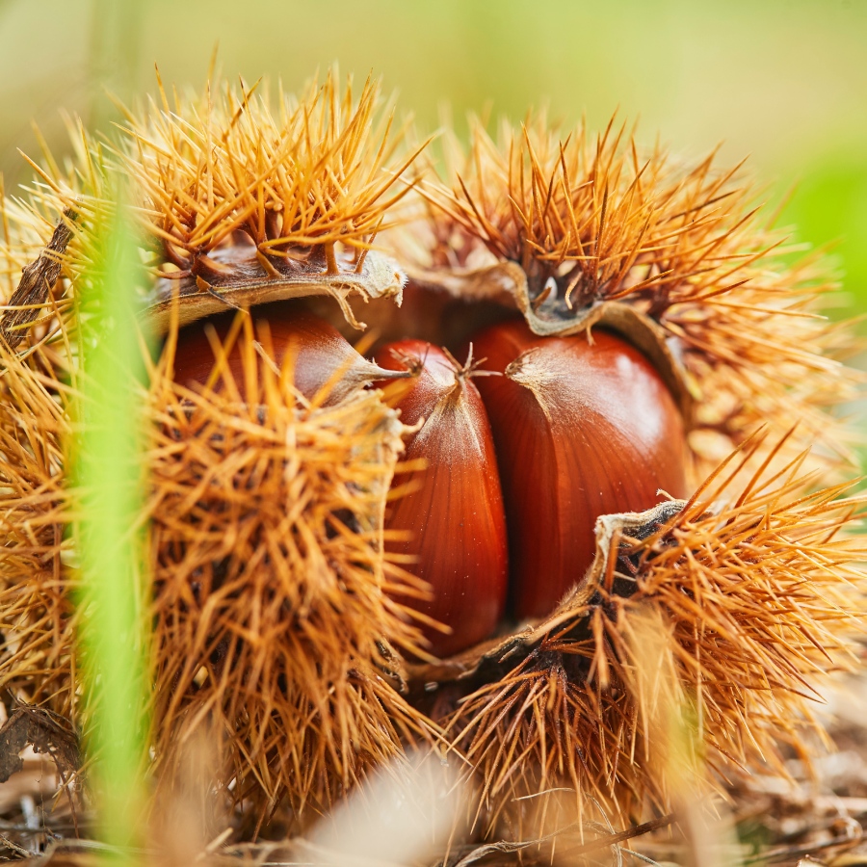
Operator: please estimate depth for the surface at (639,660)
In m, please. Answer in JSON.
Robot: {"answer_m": 0.10}
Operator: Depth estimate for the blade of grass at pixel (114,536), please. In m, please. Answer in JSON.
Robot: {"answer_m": 0.09}
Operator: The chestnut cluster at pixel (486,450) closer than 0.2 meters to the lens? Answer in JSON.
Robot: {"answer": true}
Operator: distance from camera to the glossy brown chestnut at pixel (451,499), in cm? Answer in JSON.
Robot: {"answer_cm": 11}
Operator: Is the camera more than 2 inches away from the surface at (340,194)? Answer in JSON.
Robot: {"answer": true}
